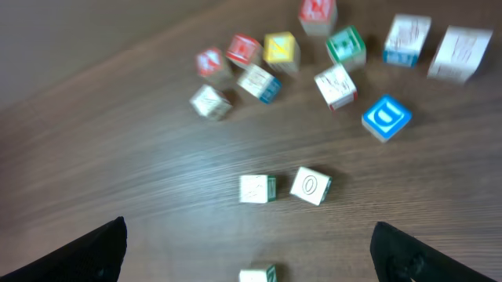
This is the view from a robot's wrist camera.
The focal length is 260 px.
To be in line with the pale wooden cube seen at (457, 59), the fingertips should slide 17.5 centimetres right.
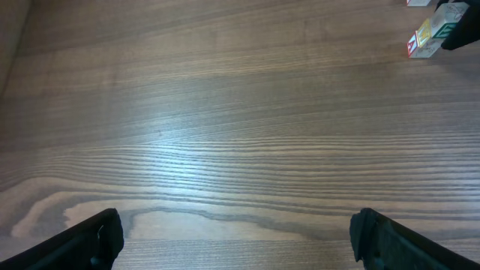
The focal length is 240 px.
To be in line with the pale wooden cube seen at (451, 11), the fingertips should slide 26.7 centimetres right.
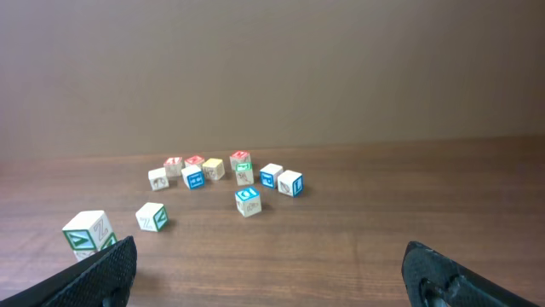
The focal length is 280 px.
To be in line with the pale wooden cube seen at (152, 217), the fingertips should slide 17.2 centimetres left.
